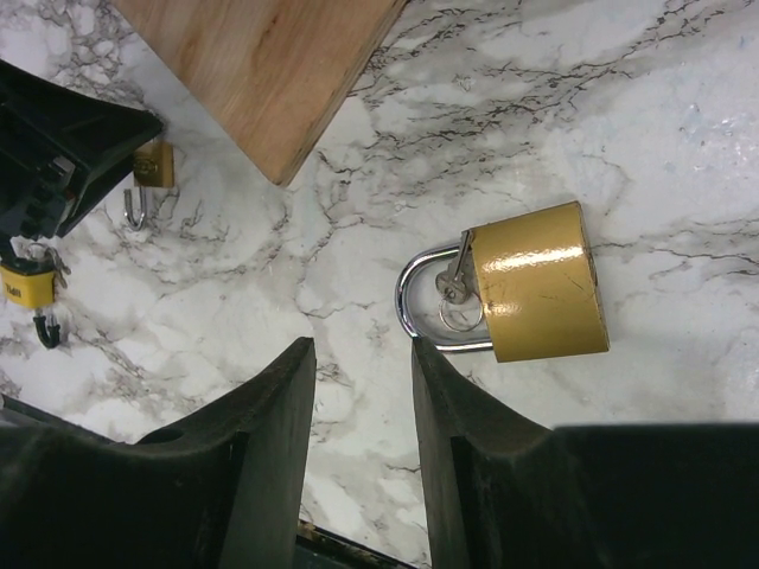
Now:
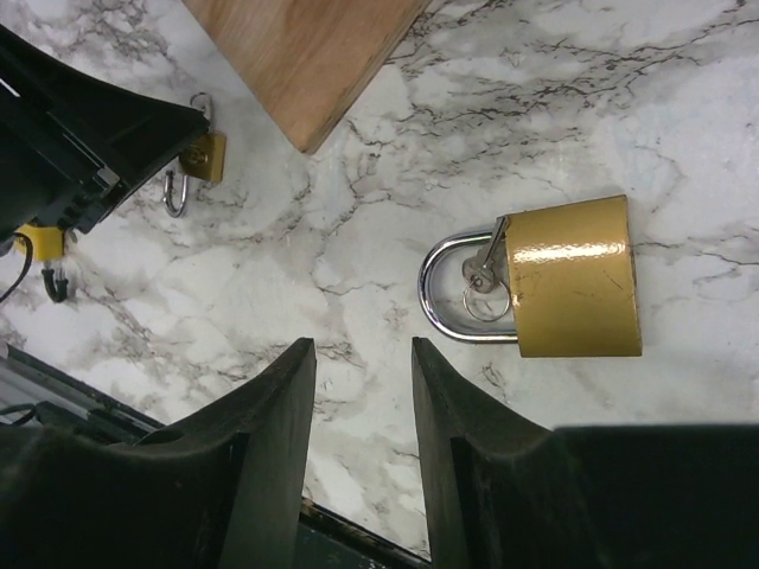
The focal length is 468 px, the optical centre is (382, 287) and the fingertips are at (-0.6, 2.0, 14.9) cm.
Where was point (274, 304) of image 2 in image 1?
[261, 331]
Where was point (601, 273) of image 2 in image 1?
[563, 276]
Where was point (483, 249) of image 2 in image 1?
[452, 262]
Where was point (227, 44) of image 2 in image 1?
[198, 88]
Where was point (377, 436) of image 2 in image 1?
[370, 453]
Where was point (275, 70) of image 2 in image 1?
[246, 110]
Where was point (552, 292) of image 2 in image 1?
[519, 297]
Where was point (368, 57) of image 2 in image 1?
[331, 91]
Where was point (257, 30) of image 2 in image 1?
[226, 74]
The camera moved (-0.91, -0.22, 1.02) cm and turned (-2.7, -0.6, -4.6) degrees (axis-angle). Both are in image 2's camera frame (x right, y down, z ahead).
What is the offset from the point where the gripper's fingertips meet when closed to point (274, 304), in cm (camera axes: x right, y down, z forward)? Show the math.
Match in image 1: (261, 331)
Lens distortion: small
Without the rotation = (261, 331) rotated by (2.7, 0.6, 4.6) degrees = (264, 299)
Shift in x = 264 − 274 = -10 px
Pixels from centre = 264 − 382 = -118 px
Depth = (focal length × move right − pixels from centre × move ahead) ÷ shift = (468 × (-0.91) − (-118) × 1.02) ÷ (-10) = (-425.88 − (-120.36)) ÷ (-10) = -305.52 ÷ (-10) = 30.6 cm
Right of the camera = (x − centre x) × depth ÷ focal length = (274 − 382) × 30.6 ÷ 468 = -7.1 cm
Down from the camera = (y − centre y) × depth ÷ focal length = (304 − 287) × 30.6 ÷ 468 = 1.1 cm
Offset = (right, down, depth) − fingertips = (-7.1, 1.1, 30.6) − (-0.6, 2.0, 14.9) = (-6.5, -0.9, 15.7) cm
Between the fingers? no
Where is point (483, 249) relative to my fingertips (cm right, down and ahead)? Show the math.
Match in image 1: (452, 262)
Lens distortion: small
Without the rotation = (452, 262) rotated by (2.7, 0.6, 4.6) degrees = (460, 246)
Shift in x = 460 − 483 = -23 px
Pixels from centre = 460 − 382 = 78 px
Depth = (focal length × move right − pixels from centre × move ahead) ÷ shift = (468 × (-0.91) − 78 × 1.02) ÷ (-23) = (-425.88 − 79.56) ÷ (-23) = -505.44 ÷ (-23) = 22.0 cm
Right of the camera = (x − centre x) × depth ÷ focal length = (483 − 382) × 22.0 ÷ 468 = 4.7 cm
Down from the camera = (y − centre y) × depth ÷ focal length = (249 − 287) × 22.0 ÷ 468 = -1.8 cm
Offset = (right, down, depth) − fingertips = (4.7, -1.8, 22.0) − (-0.6, 2.0, 14.9) = (5.3, -3.8, 7.1) cm
Between the fingers? no
